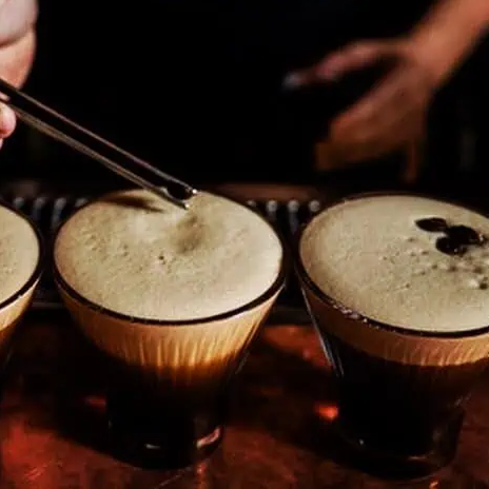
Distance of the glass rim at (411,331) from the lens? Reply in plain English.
The glass rim at (411,331) is at a depth of 541 mm.

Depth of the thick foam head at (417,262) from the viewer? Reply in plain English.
The thick foam head at (417,262) appears at a camera distance of 574 mm.

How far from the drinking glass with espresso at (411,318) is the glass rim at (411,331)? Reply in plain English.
Taking depth into account, the glass rim at (411,331) and the drinking glass with espresso at (411,318) are 6 mm apart.

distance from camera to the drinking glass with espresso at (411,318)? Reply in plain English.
The camera's distance to the drinking glass with espresso at (411,318) comes out to 545 mm.

